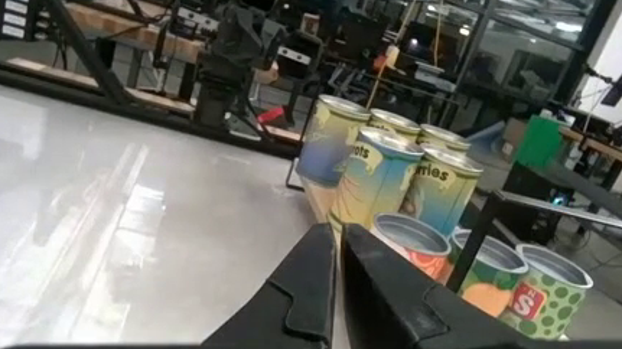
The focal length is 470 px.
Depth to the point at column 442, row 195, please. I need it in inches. 18.2 in.
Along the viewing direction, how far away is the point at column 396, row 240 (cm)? 35.1 cm.
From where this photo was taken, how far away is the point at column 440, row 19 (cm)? 452.2 cm.
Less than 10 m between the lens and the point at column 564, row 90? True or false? True.
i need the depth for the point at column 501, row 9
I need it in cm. 495.0 cm.
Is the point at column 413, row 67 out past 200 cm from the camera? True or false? True.
